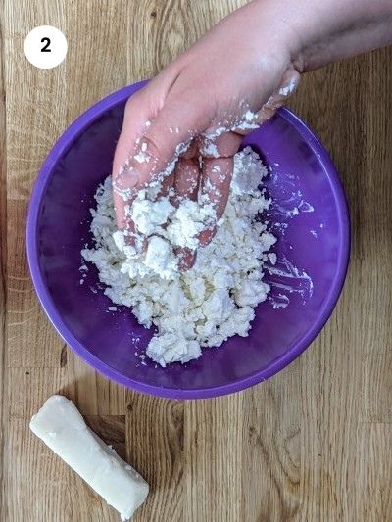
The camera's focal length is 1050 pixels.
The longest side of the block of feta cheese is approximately 10.3 cm.
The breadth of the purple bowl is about 22.8 cm.
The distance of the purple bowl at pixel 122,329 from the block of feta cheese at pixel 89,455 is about 9.8 cm.
